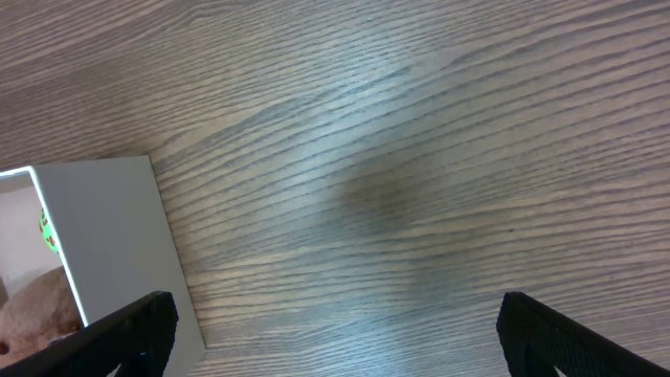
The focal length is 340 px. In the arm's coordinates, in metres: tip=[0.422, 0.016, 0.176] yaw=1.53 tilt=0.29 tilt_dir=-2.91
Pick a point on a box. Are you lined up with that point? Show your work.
Box: at (96, 195)
Going straight down, the gripper lands at: (351, 197)
Offset right in the picture ≈ -0.167 m
Offset up in the picture ≈ 0.008 m
Picture right, in the arm's axes = (cos(yaw), sin(yaw)) = (cos(1.53), sin(1.53)) = (0.041, 0.999)
Picture up, in the arm's axes = (-sin(yaw), cos(yaw)) = (-0.999, 0.041)
Move = offset right × picture right + offset up × picture up = -0.167 × (0.041, 0.999) + 0.008 × (-0.999, 0.041) = (-0.015, -0.167) m
Target = tip + move = (0.422, 0.016) + (-0.015, -0.167) = (0.407, -0.151) m
Length of the move = √((-0.015)² + (-0.167)²) = 0.168 m
Lined up (within 0.02 m)? 0.168 ≥ 0.02, so no
